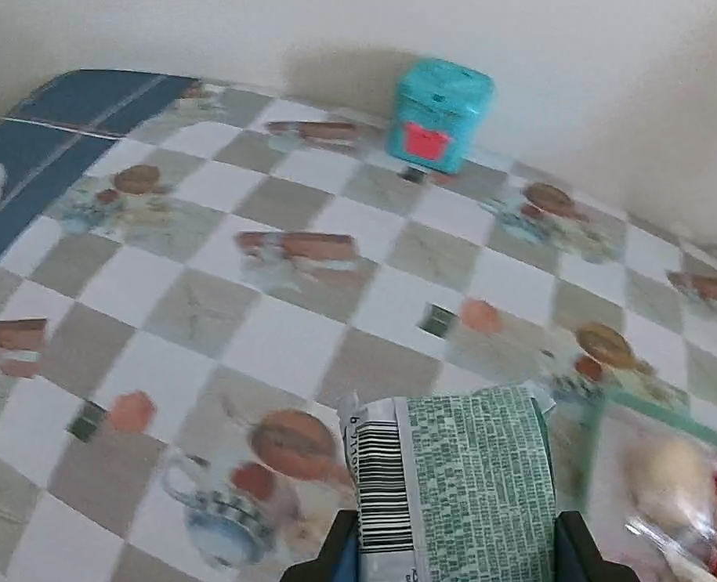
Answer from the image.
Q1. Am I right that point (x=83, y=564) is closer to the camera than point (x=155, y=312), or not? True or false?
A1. true

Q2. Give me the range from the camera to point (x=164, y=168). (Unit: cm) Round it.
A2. 42cm

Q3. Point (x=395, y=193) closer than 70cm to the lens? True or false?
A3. true

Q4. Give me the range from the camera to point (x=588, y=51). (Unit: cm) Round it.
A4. 38cm

